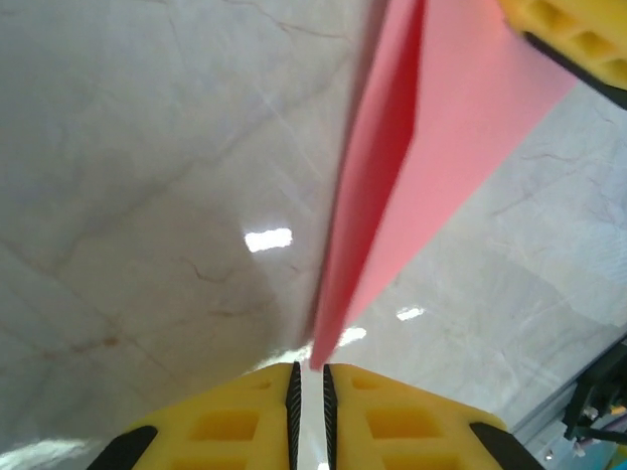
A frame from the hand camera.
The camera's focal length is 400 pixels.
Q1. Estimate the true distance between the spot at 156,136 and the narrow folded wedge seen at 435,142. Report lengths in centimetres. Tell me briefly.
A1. 7.1 centimeters or so.

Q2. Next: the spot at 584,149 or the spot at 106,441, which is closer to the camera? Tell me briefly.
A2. Pretty sure it's the spot at 106,441.

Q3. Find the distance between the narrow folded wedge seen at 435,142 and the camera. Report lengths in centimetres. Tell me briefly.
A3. Somewhere near 10.4 centimeters.

